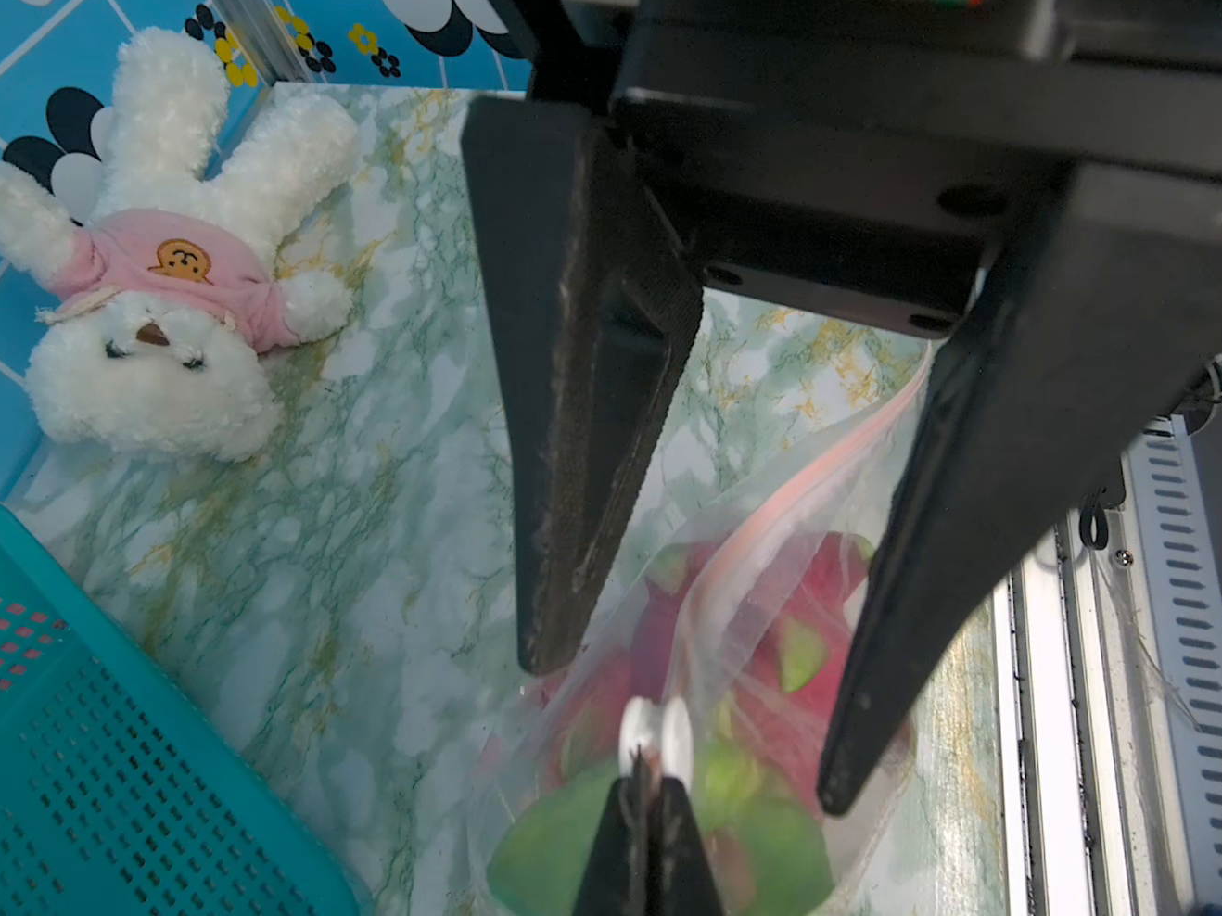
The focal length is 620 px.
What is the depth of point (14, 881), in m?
0.36
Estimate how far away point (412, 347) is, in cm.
50.3
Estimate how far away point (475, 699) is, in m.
0.39
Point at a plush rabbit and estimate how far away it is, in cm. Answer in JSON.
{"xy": [145, 375], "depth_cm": 40.7}
